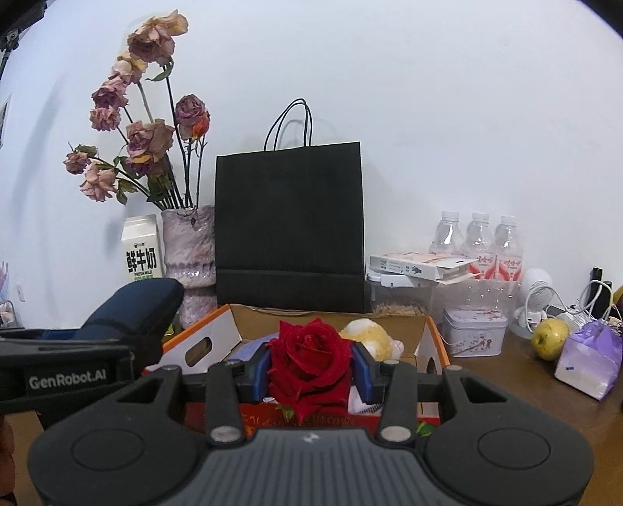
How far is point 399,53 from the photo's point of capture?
425 millimetres

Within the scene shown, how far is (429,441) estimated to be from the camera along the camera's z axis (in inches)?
2.02

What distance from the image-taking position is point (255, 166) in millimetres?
439

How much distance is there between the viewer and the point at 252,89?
50.3cm

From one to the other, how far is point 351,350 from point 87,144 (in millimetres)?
972

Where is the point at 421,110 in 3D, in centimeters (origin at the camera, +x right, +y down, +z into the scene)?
(20.7, -32.3, 45.2)

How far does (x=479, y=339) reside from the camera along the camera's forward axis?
39.5cm

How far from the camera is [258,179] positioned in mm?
442

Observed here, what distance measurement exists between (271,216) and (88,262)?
27.15 inches

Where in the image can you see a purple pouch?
(589,360)

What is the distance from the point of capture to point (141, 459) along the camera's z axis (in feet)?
0.135

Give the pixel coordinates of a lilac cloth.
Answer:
[252,346]

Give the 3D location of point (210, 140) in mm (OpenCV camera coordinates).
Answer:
(-219, -304, 547)

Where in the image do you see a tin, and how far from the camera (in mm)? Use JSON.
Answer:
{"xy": [474, 330], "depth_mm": 395}

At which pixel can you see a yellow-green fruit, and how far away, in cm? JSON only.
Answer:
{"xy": [550, 338], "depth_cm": 32.9}

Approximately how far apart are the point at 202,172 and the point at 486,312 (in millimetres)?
624

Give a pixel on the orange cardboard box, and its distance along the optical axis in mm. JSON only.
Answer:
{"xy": [218, 335], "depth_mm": 430}

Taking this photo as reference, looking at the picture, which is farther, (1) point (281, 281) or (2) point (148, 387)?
(1) point (281, 281)

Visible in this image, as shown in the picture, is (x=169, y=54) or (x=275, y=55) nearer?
(x=169, y=54)

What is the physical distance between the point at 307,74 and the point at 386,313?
48.4cm

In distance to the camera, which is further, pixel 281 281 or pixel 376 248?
pixel 376 248

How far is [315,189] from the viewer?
1.383ft
